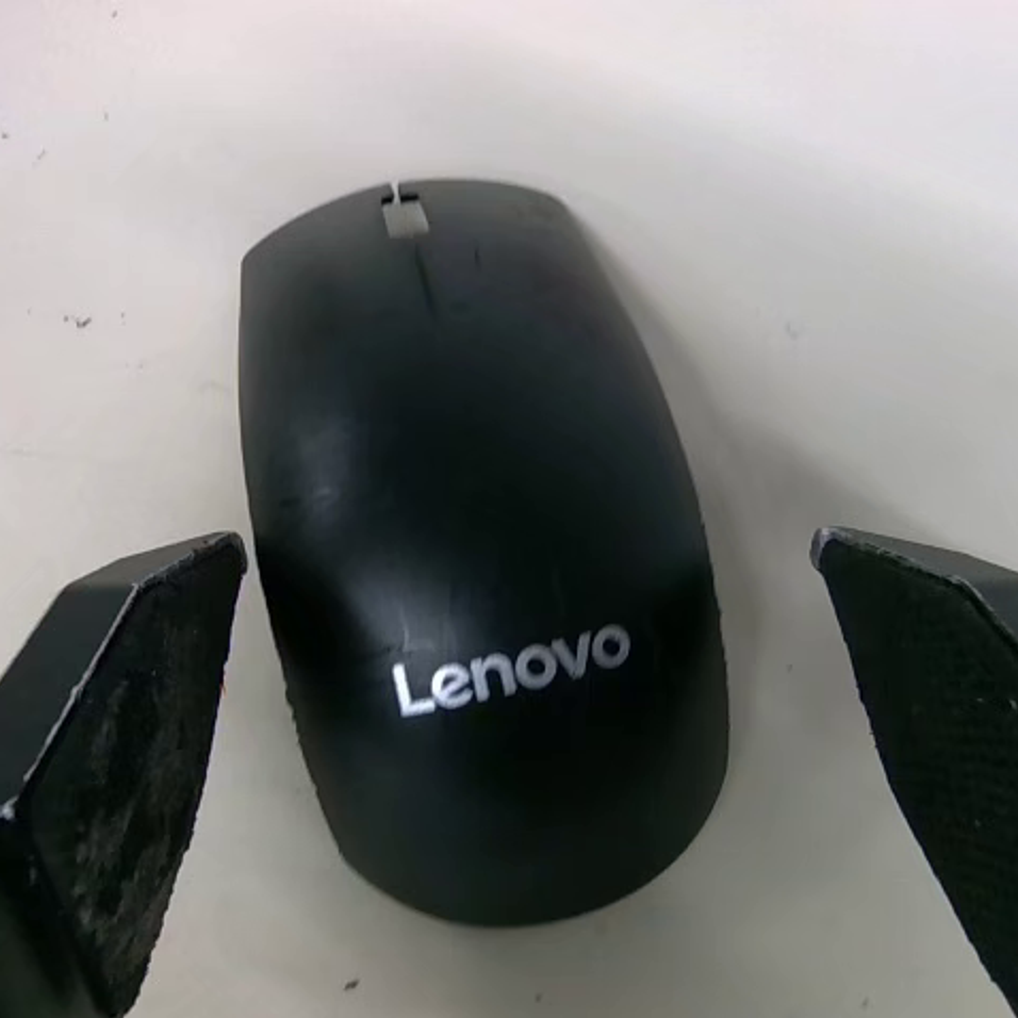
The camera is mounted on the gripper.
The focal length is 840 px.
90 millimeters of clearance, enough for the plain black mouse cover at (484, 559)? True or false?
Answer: True.
